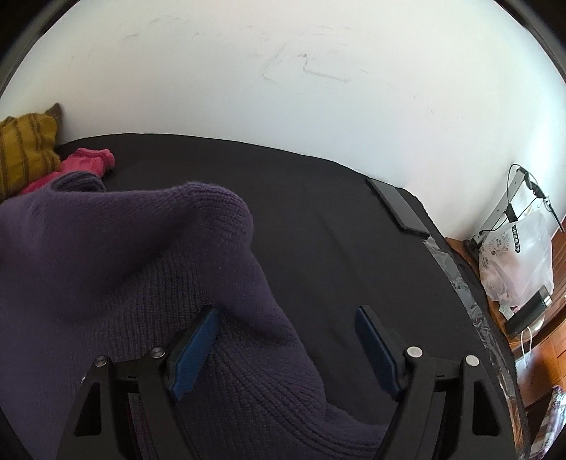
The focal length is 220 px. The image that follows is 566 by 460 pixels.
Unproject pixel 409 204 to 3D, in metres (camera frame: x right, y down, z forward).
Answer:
(0.256, -0.089, 0.394)

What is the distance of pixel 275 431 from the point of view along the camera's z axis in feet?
0.253

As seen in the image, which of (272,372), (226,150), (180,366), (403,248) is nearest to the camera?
(180,366)

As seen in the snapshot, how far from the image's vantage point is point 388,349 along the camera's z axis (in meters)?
0.073

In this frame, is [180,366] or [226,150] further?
[226,150]

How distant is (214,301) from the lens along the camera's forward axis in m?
0.112

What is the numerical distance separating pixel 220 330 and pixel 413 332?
0.174 m

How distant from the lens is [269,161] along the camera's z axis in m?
0.331

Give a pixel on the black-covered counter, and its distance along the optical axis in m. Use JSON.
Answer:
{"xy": [336, 219], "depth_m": 0.270}

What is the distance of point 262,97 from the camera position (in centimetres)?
29.8

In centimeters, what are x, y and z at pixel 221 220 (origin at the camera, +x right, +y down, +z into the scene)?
(-3.1, -1.3, 10.2)

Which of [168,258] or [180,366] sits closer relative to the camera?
[180,366]

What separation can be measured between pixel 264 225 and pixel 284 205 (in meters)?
0.052

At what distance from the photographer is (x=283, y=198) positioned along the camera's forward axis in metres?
0.270

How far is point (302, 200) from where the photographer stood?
0.918ft

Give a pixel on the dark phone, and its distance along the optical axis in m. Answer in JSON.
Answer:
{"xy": [396, 209], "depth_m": 0.345}

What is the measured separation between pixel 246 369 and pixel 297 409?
0.033 m

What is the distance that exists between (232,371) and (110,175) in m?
0.289

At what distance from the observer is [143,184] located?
8.56 inches
